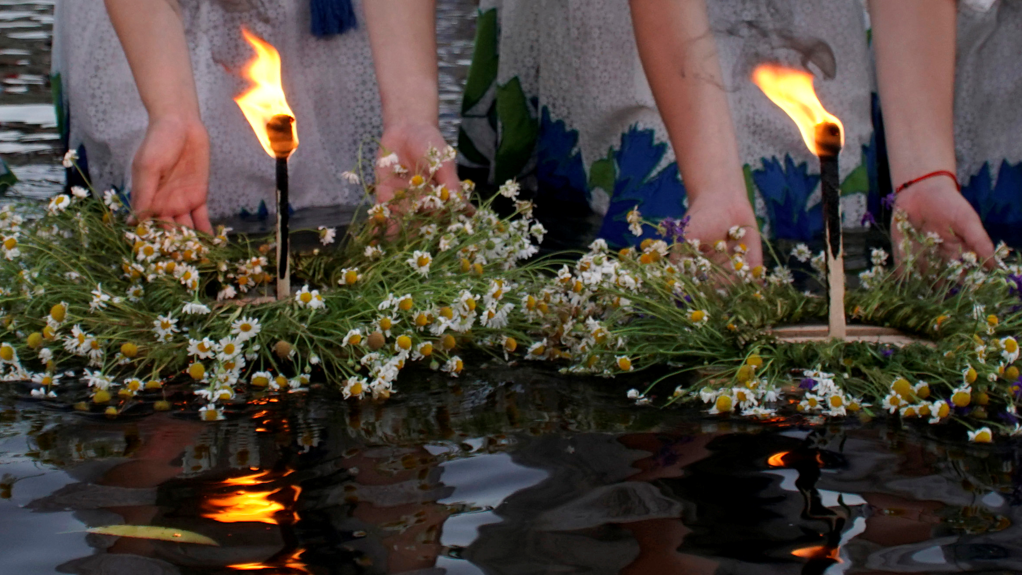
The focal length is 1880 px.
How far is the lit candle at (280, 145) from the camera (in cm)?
266.6
